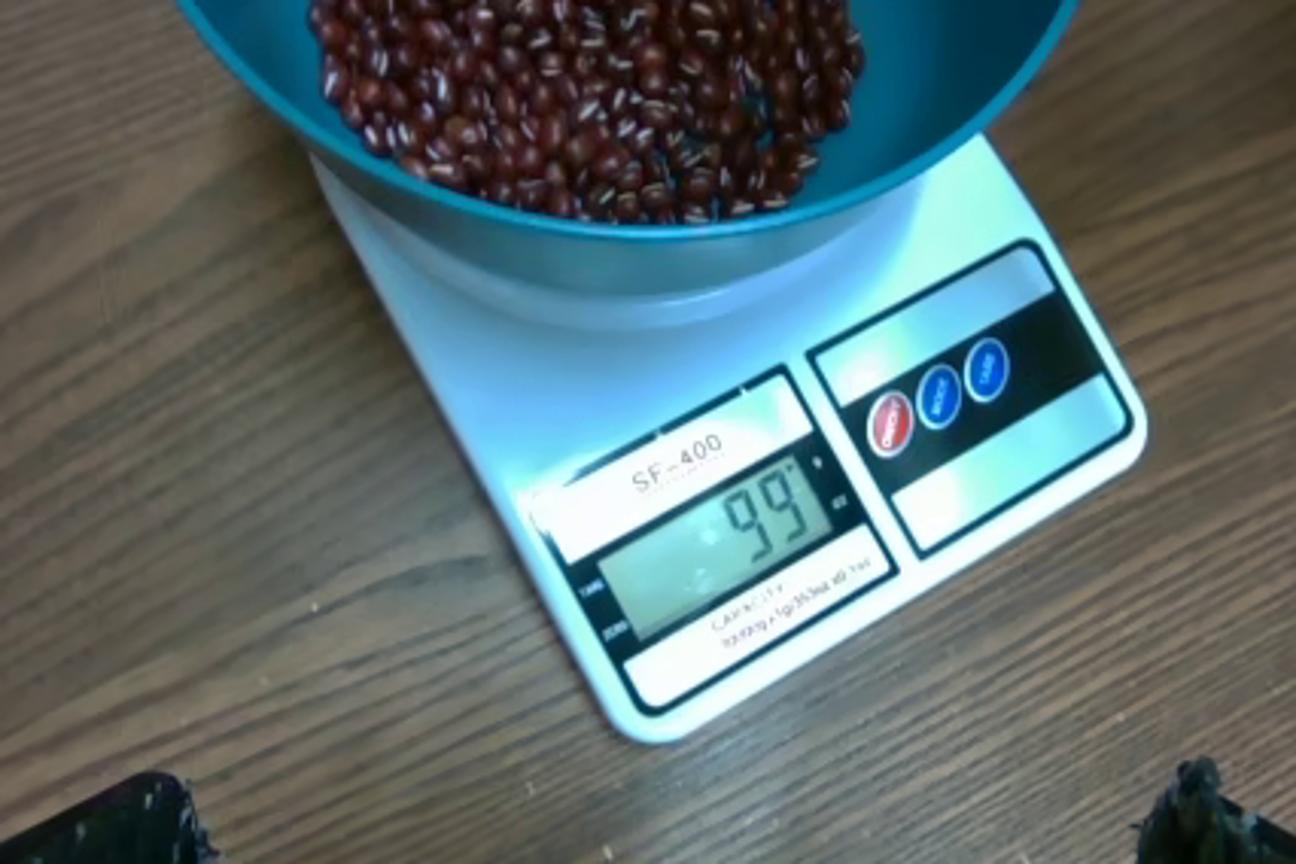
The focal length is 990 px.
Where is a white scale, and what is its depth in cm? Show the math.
Position in the image: (765, 445)
Endpoints: (475, 467), (1010, 178)
Size in the image = sqrt((1010 - 475)**2 + (467 - 178)**2) = 608 px
Real size ~ 15.0 cm
Distance = focal length * real size / size in the image = 990 * 15.0 / 608 = 24.4 cm
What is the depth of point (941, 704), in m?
0.24
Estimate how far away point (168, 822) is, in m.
0.09
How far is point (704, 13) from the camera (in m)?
0.21
